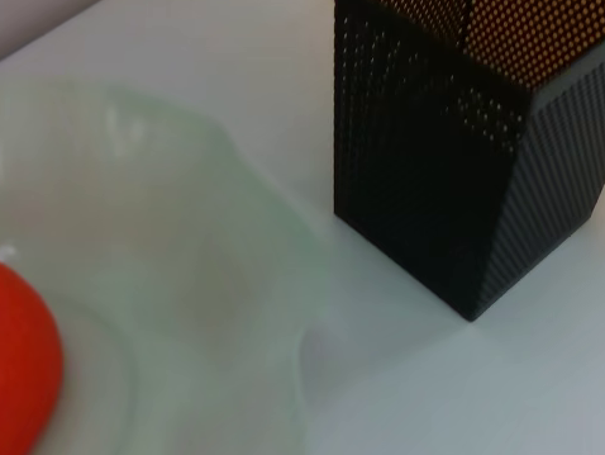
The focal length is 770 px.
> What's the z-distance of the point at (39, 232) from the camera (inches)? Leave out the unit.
11.6
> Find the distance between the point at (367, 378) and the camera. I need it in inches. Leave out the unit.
10.4
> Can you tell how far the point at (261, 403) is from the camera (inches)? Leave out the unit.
10.1
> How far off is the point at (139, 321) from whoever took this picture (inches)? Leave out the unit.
10.9
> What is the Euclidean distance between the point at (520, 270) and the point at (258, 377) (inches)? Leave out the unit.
4.0
